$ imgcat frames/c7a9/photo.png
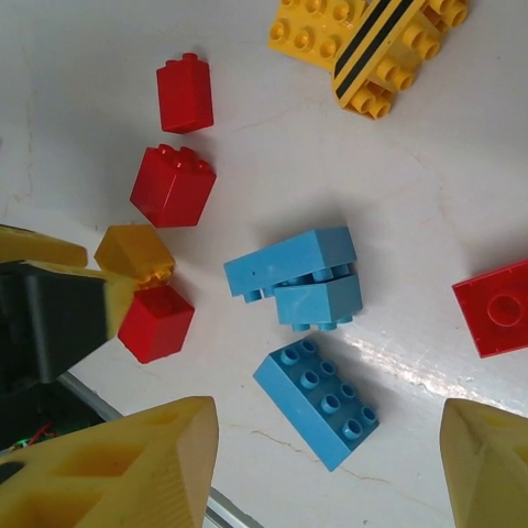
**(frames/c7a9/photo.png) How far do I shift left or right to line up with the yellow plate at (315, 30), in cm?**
0.7 cm to the left

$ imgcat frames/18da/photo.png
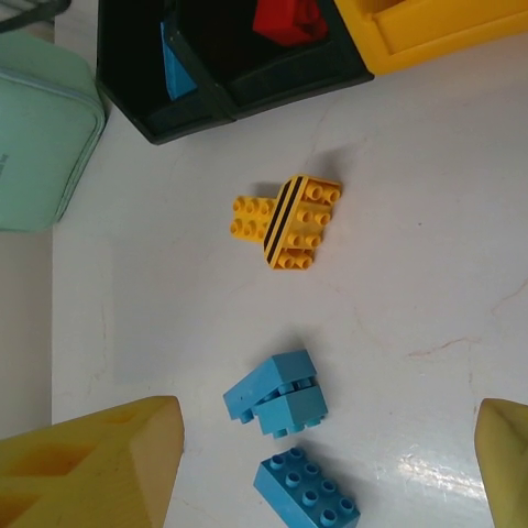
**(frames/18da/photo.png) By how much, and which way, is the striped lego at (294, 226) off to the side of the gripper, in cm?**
2.1 cm to the left

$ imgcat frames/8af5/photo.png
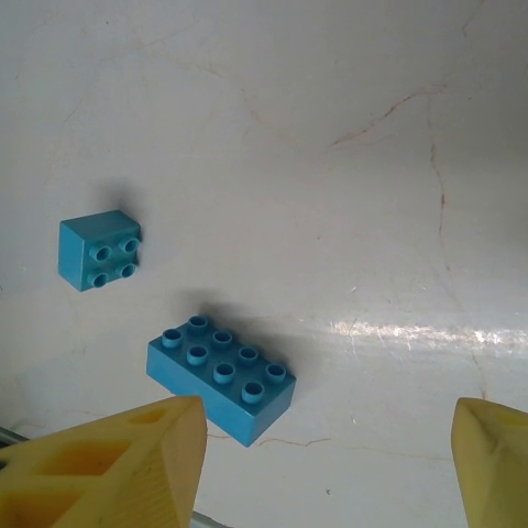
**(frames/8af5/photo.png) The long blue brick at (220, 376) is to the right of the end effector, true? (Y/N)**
N

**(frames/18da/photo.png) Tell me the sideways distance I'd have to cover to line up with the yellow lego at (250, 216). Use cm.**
5.6 cm to the left

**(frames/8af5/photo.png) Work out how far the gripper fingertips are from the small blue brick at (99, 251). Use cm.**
about 16.6 cm

